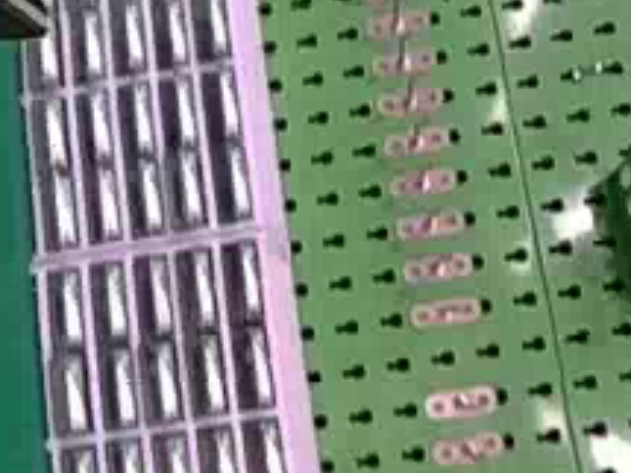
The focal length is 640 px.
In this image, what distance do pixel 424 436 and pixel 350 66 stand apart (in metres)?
0.44

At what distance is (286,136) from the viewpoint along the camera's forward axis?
0.77 metres

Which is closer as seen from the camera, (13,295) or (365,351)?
(13,295)

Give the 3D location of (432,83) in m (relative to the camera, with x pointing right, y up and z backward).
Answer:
(0.141, 0.181, -0.758)

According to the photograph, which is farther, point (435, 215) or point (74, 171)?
point (435, 215)

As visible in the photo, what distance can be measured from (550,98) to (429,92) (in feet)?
0.46

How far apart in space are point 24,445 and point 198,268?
8.32 inches

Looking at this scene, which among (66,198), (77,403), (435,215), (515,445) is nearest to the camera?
(77,403)

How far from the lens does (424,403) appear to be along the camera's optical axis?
0.69 metres

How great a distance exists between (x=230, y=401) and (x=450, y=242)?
31.0 centimetres

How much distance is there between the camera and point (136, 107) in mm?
635

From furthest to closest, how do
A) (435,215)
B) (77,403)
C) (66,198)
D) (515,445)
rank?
(435,215) > (515,445) > (66,198) > (77,403)

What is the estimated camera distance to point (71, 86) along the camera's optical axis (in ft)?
2.12

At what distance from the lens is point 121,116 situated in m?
0.64

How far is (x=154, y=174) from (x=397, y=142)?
291mm

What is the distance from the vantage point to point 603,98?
2.395 feet

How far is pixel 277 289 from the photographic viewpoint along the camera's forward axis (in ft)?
2.01

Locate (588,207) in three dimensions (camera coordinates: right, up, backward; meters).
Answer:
(0.310, 0.033, -0.705)

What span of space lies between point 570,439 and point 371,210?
1.105 feet

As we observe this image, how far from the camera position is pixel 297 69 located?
2.571ft

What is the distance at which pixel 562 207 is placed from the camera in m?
0.71

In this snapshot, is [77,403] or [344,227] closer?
[77,403]

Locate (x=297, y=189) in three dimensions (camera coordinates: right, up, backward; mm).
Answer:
(-20, 55, -759)
